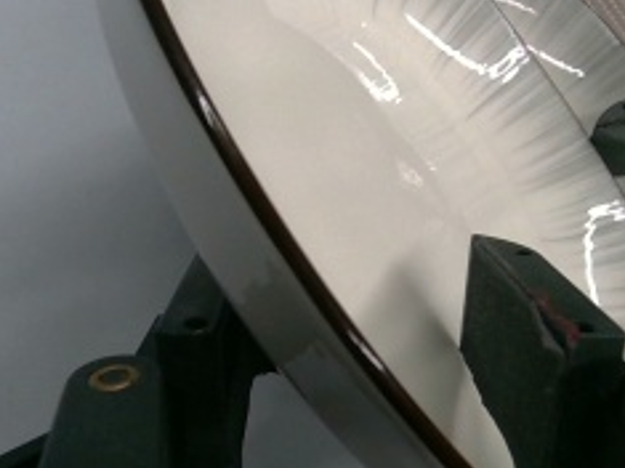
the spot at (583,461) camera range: 7.4 centimetres.
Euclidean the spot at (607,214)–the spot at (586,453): 14.7 centimetres.
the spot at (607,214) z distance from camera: 20.1 centimetres.
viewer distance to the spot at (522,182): 19.9 centimetres.
